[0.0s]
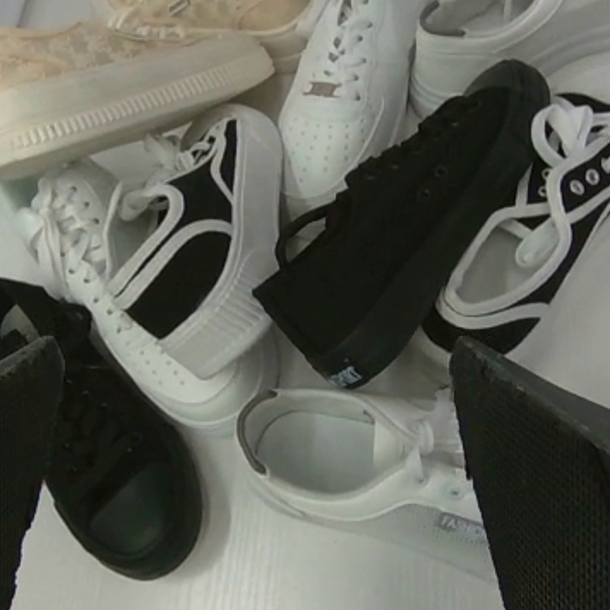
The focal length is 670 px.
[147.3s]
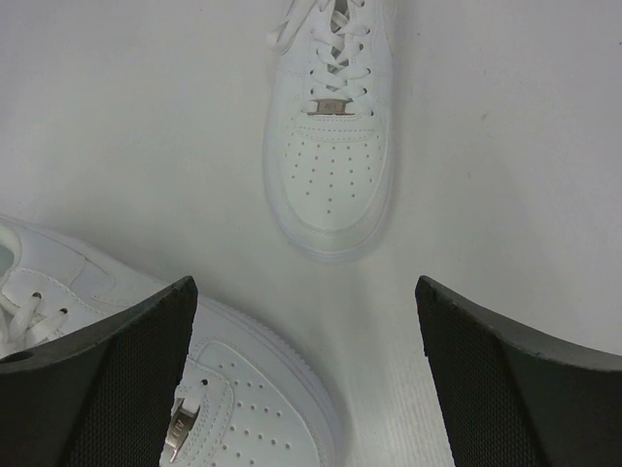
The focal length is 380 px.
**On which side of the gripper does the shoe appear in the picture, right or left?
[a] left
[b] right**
[b] right

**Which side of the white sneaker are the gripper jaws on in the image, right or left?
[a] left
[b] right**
[b] right

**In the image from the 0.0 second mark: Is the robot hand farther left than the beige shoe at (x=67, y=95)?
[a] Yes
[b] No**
[b] No

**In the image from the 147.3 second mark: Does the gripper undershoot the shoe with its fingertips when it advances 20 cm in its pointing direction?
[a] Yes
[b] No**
[b] No

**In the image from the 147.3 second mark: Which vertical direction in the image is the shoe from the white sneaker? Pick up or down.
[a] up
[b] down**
[a] up

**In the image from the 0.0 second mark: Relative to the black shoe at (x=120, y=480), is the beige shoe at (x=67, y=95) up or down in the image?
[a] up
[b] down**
[a] up

